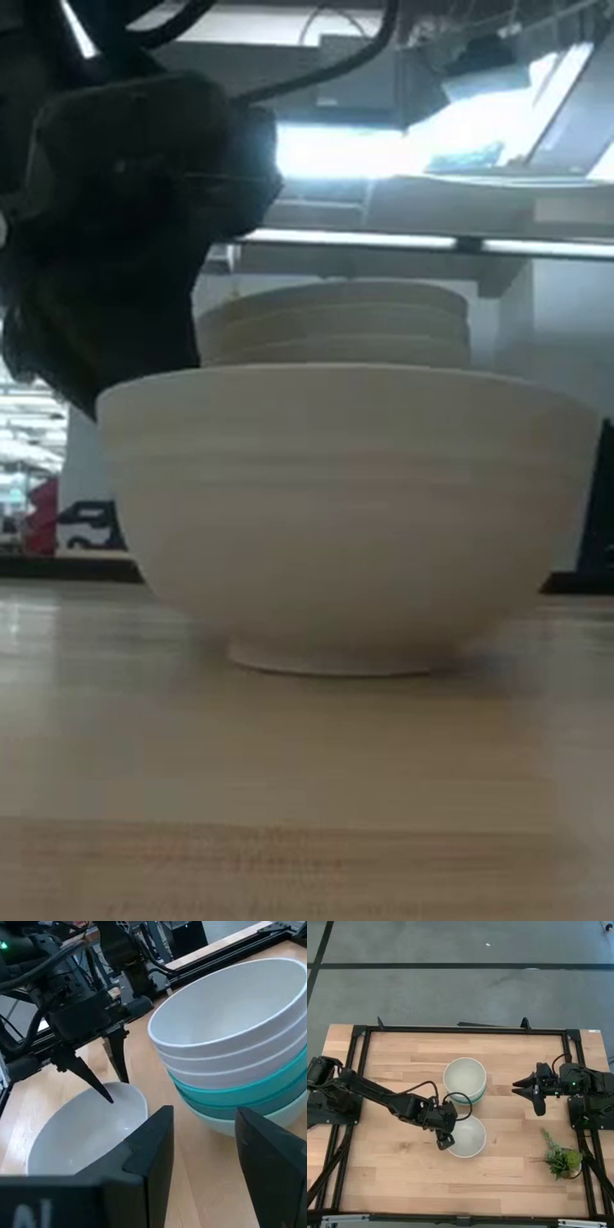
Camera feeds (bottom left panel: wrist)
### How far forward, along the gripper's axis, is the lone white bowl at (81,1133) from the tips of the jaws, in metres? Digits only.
0.213

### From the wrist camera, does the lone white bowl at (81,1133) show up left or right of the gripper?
left

